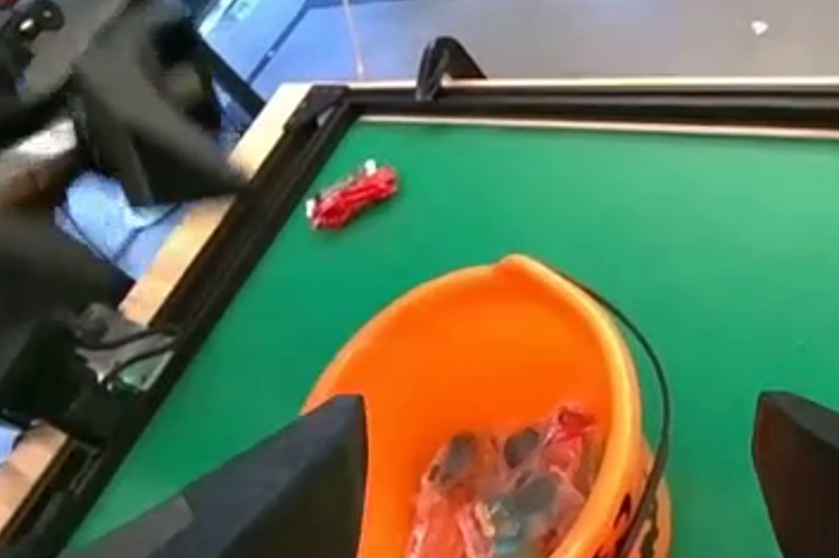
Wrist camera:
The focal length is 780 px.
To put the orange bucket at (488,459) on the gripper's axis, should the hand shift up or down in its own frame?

Down

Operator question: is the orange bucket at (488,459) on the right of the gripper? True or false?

False

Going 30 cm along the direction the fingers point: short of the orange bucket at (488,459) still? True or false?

False

